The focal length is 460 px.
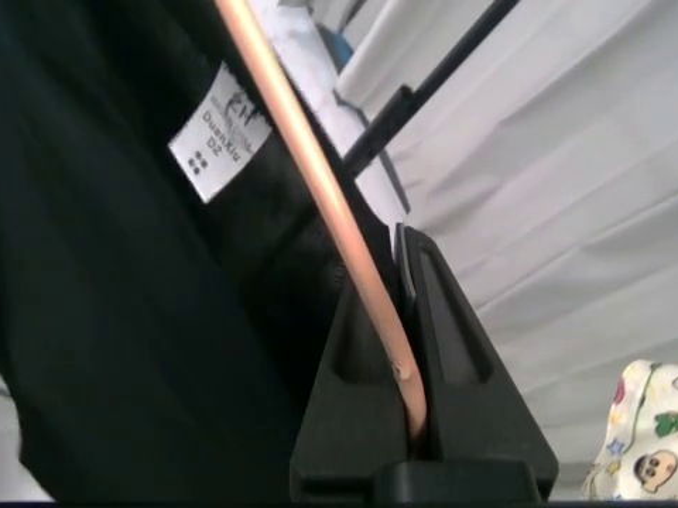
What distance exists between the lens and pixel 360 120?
171.7 cm

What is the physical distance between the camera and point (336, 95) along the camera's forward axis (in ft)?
5.597

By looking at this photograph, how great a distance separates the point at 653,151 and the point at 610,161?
0.313ft

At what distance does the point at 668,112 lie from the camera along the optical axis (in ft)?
3.228

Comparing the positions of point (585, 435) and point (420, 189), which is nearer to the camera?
point (585, 435)

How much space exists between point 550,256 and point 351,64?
3.083 feet

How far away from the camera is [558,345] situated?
129.6 cm

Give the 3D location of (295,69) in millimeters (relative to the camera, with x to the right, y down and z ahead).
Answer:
(-156, -675, 1673)

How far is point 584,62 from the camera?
1085 millimetres

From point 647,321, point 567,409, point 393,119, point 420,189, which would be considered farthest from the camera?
point 420,189

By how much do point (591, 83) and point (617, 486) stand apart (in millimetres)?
940

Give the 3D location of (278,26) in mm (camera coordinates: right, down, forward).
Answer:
(-226, -864, 1728)

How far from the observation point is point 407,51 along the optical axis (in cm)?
152.4

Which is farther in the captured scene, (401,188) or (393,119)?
(401,188)

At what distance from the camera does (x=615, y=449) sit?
1.976ft

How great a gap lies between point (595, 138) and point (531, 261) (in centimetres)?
37.8

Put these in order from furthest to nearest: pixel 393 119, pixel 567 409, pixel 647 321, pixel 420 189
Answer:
pixel 420 189
pixel 567 409
pixel 647 321
pixel 393 119

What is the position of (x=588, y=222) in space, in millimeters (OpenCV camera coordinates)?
(656, -84, 1172)

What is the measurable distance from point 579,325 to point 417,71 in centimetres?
95.2

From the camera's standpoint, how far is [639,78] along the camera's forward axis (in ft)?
3.330

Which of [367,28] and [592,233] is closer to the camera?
[592,233]

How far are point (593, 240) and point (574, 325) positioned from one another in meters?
0.254

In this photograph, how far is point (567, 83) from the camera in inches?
44.49
